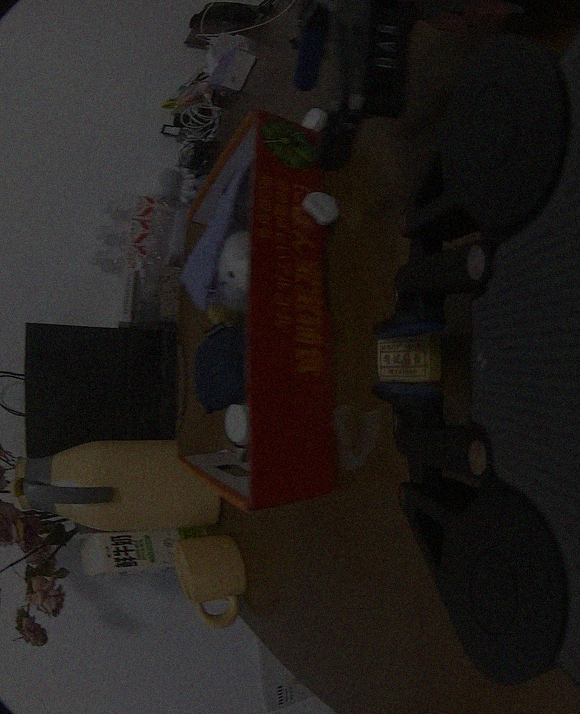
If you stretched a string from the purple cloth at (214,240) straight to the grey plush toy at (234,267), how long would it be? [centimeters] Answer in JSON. {"estimate_cm": 3.1}
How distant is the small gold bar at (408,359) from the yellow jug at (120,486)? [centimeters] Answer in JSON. {"estimate_cm": 40.8}
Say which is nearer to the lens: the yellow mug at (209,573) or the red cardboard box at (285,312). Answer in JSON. {"estimate": "red cardboard box"}
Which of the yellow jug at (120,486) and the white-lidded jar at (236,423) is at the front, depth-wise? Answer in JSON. {"estimate": "white-lidded jar"}
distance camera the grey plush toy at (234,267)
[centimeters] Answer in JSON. {"estimate_cm": 26.2}
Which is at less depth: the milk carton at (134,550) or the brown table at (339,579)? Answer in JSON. {"estimate": "brown table"}
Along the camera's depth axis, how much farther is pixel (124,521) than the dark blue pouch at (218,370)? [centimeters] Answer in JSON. {"estimate_cm": 8.9}
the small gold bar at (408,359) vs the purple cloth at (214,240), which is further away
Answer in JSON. {"estimate": "purple cloth"}
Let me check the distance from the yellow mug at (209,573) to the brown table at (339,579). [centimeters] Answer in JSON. {"estimate_cm": 21.5}
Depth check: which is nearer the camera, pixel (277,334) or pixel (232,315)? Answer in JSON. {"estimate": "pixel (277,334)"}
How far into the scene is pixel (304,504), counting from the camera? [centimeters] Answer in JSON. {"estimate_cm": 26.6}
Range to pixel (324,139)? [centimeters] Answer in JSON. {"estimate_cm": 14.7}
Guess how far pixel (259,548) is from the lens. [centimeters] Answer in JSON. {"estimate_cm": 33.9}
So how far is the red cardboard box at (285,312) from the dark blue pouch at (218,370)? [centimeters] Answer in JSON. {"estimate_cm": 9.7}
